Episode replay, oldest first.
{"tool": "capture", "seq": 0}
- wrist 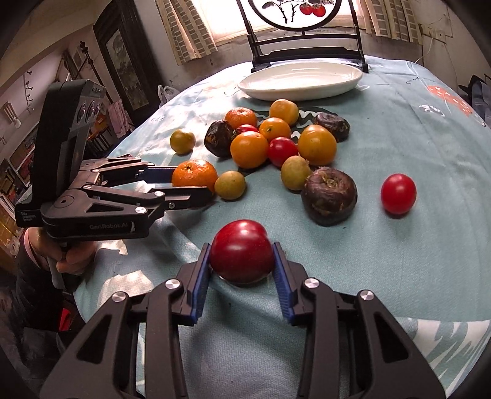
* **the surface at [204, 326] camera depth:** 9.7 cm
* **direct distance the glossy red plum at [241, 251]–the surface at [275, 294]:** 3.3 cm
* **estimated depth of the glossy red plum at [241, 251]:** 9.7 cm
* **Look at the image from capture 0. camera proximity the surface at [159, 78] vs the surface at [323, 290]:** The surface at [323, 290]
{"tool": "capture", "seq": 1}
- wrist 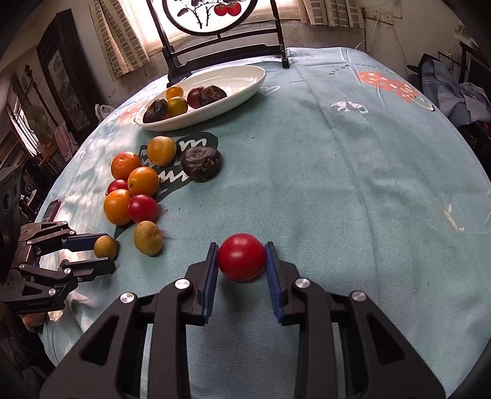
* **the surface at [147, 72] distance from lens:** 101.2 cm
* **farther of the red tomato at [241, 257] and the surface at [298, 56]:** The surface at [298, 56]
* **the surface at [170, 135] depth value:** 26.3 cm
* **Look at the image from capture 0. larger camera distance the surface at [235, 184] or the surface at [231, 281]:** The surface at [235, 184]
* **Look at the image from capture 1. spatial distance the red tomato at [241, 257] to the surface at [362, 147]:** 15.5 cm
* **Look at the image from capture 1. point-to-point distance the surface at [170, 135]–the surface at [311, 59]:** 42.4 cm
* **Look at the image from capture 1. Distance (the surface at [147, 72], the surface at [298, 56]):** 115.0 cm
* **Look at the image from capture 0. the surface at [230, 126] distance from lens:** 20.8 cm
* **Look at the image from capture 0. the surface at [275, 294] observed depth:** 9.8 cm
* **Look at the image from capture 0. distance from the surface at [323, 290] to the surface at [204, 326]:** 7.7 cm
